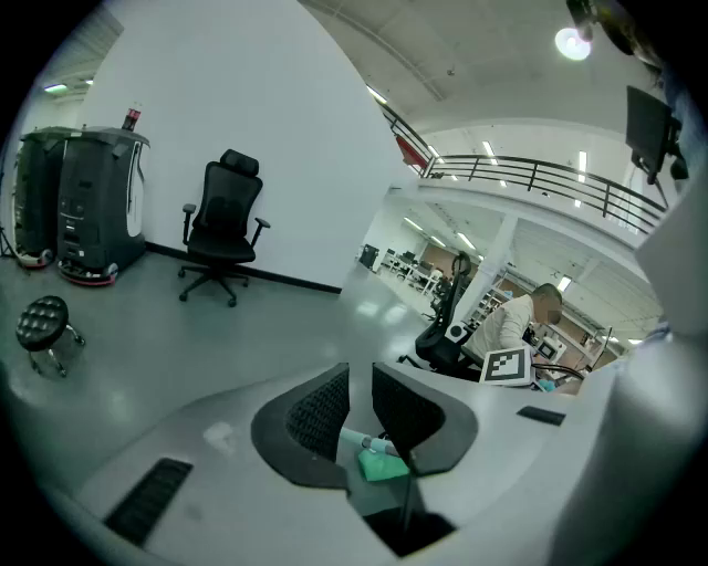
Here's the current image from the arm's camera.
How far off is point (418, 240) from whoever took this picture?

Roughly 581.2 cm from the viewpoint.

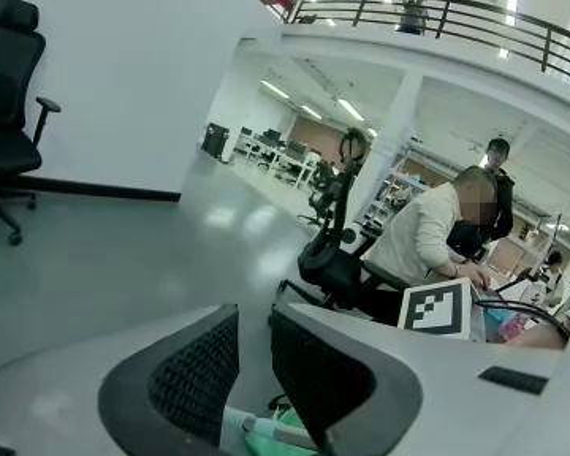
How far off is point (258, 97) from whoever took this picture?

Roughly 495.7 cm from the viewpoint.

